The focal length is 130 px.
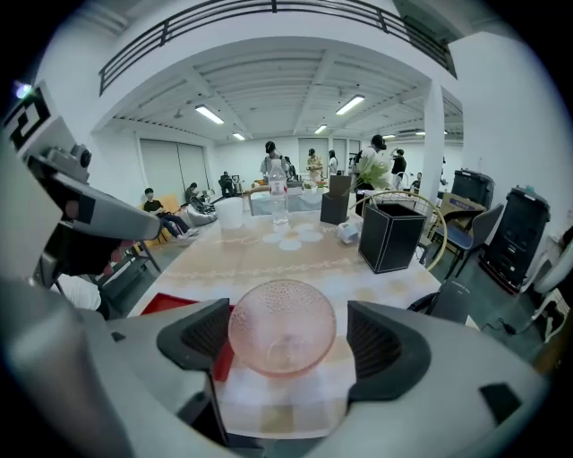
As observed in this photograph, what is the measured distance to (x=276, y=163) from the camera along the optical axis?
1.390 feet

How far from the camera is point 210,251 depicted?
0.352 meters

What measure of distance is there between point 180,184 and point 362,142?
6798 millimetres

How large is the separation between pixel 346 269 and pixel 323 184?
199.3 cm

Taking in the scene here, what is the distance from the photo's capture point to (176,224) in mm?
2445

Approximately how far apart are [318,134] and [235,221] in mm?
5712

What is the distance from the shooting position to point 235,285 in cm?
23.9

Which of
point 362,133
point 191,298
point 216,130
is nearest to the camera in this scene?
point 191,298

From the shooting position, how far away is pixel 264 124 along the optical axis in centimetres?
371.5

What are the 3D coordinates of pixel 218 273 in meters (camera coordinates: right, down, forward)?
(-0.150, 0.088, 0.273)

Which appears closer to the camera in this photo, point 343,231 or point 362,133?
point 343,231

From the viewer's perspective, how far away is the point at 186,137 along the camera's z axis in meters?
3.031

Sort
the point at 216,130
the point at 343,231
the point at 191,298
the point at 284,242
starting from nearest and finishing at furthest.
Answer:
the point at 191,298 → the point at 343,231 → the point at 284,242 → the point at 216,130

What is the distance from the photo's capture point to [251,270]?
0.276 metres

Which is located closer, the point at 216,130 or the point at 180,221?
the point at 180,221

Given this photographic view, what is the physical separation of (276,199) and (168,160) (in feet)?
14.193

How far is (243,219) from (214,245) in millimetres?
210

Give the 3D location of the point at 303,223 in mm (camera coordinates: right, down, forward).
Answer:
(57, -36, 477)

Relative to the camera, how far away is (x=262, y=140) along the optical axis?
14.953ft

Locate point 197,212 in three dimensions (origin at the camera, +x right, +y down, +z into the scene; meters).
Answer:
(-2.245, -0.523, 3.007)

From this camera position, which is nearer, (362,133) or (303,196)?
(303,196)

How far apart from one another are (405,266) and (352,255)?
11.6cm

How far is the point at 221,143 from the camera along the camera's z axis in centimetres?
443.8
